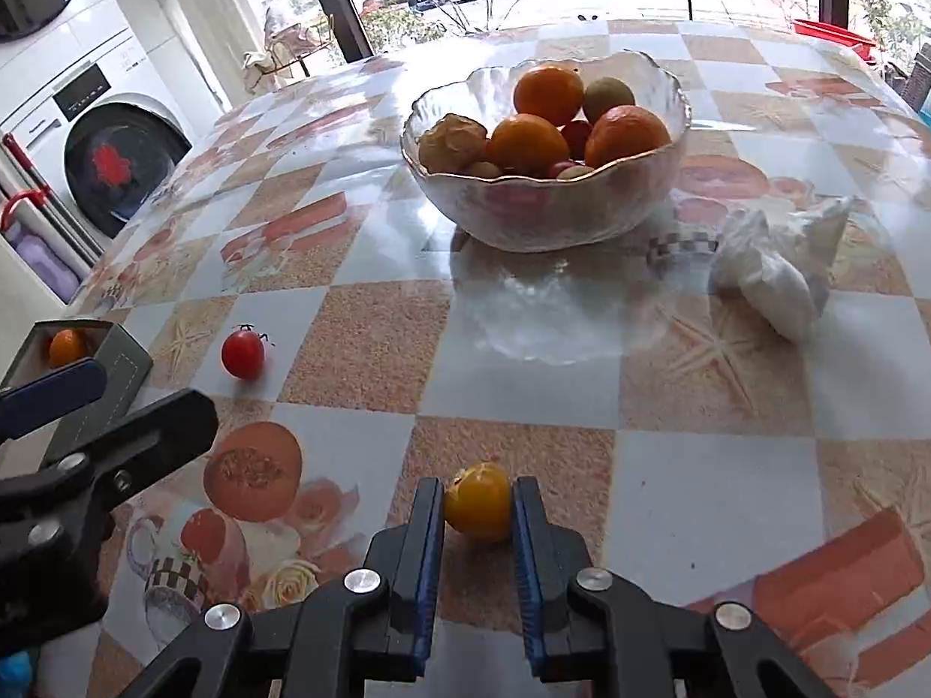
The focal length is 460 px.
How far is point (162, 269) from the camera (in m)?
0.28
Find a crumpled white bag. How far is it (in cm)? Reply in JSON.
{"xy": [771, 269], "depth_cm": 11.0}
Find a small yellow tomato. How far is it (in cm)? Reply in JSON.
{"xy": [479, 503], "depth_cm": 10.9}
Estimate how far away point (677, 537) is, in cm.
11.1
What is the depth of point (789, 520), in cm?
10.3
